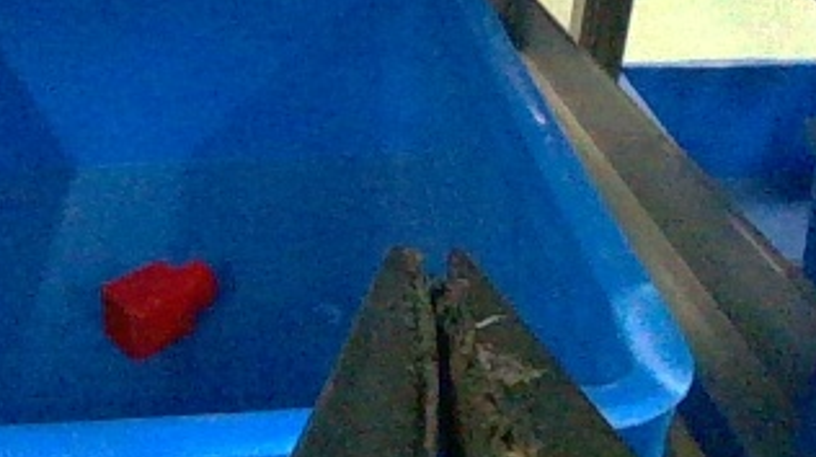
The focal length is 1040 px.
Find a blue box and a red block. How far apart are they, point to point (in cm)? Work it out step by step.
Blue box: at (595, 303), depth ~ 31.5 cm
Red block: at (156, 305), depth ~ 52.6 cm
Offset in the image plane ~ 17.3 cm
Depth offset = 52.6 - 31.5 = 21.1 cm
Straight-line distance = sqrt(offset in the image plane**2 + depth offset**2) = sqrt(17.3**2 + 21.1**2) = 27.3 cm
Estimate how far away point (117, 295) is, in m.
0.53
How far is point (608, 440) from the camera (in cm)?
7.4
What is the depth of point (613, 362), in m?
0.30
